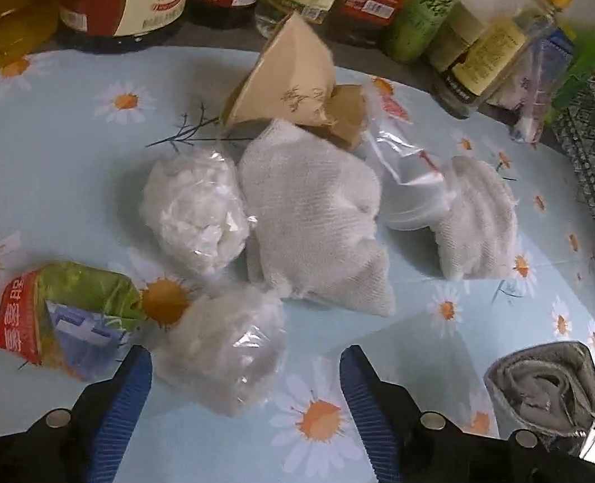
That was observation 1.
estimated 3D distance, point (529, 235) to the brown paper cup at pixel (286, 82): 11.7 inches
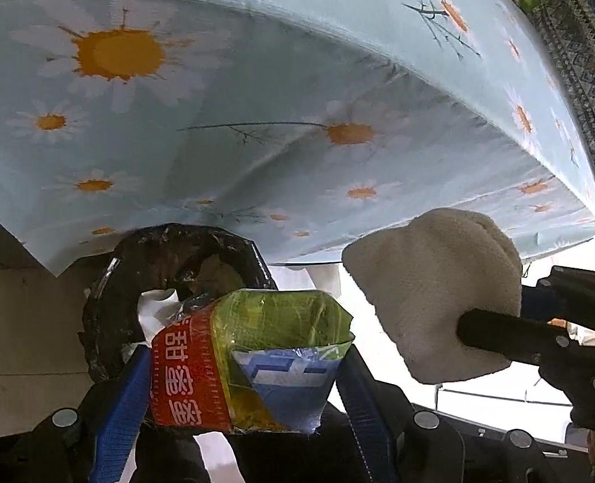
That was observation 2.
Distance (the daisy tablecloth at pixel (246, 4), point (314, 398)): 4.6 inches
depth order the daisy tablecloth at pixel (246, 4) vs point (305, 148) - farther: Point (305, 148)
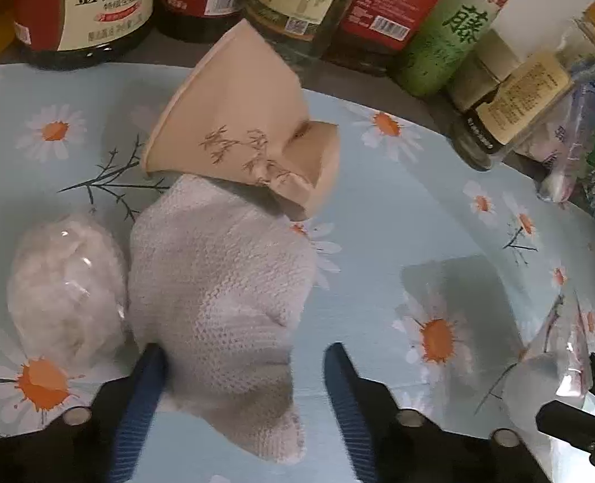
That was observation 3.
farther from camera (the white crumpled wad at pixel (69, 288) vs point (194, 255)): Point (194, 255)
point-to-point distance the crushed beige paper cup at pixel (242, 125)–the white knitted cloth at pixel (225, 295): 2.5 inches
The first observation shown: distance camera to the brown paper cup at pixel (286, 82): 6.4 inches
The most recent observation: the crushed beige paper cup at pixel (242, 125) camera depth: 4.8 inches
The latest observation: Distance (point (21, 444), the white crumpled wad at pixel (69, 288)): 1.9 inches
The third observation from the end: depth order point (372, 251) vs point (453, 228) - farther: Point (453, 228)
